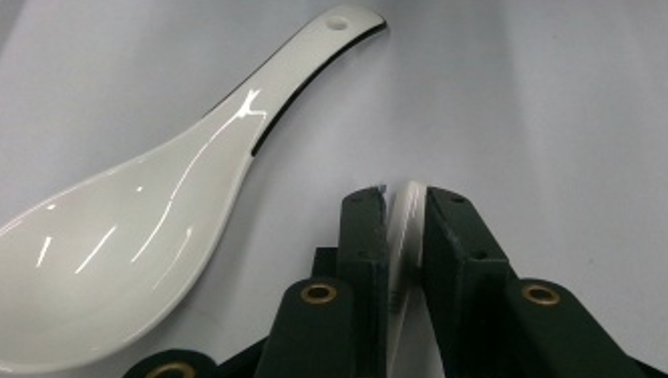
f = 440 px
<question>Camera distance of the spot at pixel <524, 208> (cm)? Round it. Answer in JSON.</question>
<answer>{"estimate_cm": 12}</answer>
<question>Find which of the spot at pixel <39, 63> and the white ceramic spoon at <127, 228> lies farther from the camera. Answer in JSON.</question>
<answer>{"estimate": "spot at pixel <39, 63>"}</answer>
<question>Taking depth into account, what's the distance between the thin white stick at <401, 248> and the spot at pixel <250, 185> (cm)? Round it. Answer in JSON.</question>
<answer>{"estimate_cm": 5}</answer>
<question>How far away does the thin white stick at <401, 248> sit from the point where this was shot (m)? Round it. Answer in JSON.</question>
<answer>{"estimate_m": 0.10}</answer>
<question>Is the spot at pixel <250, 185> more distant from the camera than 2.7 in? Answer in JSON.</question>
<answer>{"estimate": true}</answer>
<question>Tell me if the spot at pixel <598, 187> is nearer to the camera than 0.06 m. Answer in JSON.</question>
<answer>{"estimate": false}</answer>
